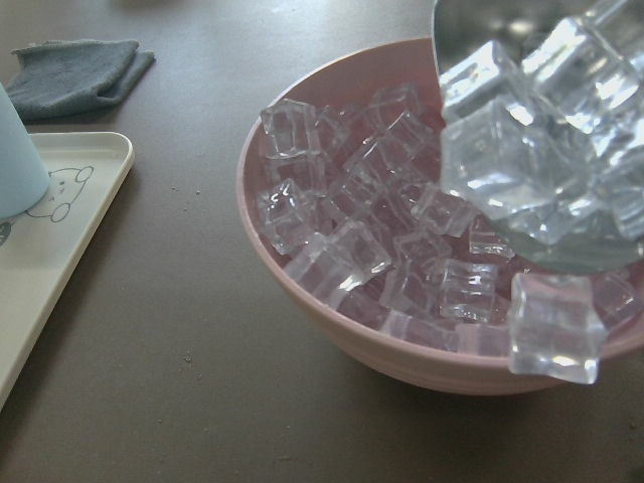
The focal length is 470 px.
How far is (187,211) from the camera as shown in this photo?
1.095 ft

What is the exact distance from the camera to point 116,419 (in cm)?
24.1

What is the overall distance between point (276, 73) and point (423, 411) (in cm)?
33.3

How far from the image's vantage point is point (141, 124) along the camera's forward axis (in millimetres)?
411

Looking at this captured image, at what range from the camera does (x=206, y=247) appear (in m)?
0.31

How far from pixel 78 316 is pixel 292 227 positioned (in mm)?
163

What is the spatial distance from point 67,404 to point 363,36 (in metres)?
0.40

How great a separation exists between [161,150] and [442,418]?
29.4 centimetres

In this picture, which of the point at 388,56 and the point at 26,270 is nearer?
the point at 388,56

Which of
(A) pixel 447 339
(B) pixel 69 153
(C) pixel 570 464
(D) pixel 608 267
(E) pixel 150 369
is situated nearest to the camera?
(D) pixel 608 267

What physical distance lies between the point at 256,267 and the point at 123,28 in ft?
1.33

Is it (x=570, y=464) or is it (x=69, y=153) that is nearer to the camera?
(x=570, y=464)

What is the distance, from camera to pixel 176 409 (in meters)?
0.24

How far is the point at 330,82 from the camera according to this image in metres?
0.26

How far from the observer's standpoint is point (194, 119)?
406 millimetres

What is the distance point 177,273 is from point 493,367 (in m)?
0.21

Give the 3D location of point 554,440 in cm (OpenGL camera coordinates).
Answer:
(10.6, -9.0, -21.3)

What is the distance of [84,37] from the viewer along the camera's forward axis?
0.54 meters

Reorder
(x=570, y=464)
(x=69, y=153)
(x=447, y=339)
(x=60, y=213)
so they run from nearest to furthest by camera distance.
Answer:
(x=447, y=339) < (x=570, y=464) < (x=60, y=213) < (x=69, y=153)

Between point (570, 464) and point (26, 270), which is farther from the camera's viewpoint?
point (26, 270)

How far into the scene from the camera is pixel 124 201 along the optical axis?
34.7 centimetres

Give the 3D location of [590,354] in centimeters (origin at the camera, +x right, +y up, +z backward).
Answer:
(7.7, -3.2, -13.4)

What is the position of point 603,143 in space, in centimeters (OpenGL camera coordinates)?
(8.3, 3.0, -13.8)
